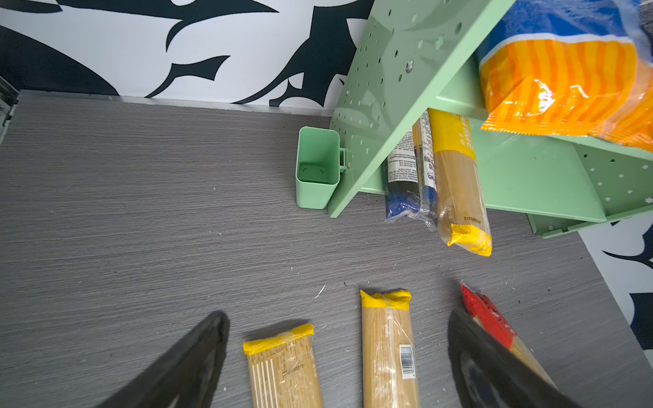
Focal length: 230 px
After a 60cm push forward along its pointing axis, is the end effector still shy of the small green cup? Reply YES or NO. NO
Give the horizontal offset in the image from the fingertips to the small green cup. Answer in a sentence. The horizontal offset in the image from the tool tip to the small green cup is 1.8cm left.
